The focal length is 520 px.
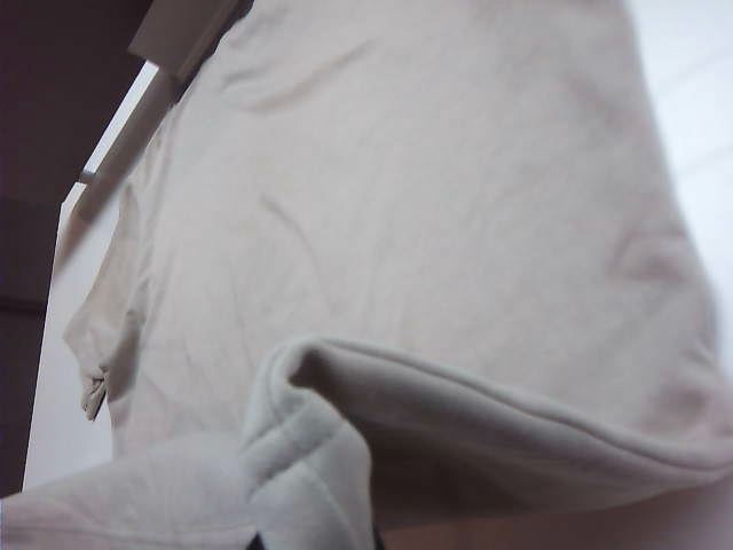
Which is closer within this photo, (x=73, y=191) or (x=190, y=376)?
(x=190, y=376)

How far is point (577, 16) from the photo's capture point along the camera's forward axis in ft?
0.711

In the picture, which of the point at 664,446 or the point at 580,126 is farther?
the point at 580,126

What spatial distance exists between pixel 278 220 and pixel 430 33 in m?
0.158

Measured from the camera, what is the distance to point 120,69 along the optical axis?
0.605 meters

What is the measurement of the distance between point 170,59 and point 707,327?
1.962 ft

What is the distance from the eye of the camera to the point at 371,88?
31.4 centimetres

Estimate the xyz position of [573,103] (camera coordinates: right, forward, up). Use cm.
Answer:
(8.0, 21.0, 6.8)

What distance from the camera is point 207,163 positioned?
0.486 m

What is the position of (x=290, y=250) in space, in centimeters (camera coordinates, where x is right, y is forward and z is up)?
(-5.5, 34.8, 1.5)

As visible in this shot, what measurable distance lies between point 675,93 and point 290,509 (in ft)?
0.602

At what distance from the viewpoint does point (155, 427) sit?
1.486 feet

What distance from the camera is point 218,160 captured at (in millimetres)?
469

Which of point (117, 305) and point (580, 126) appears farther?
point (117, 305)

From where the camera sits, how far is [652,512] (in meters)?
0.162

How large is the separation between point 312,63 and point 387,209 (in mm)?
154

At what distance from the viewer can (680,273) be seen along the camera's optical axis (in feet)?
0.555
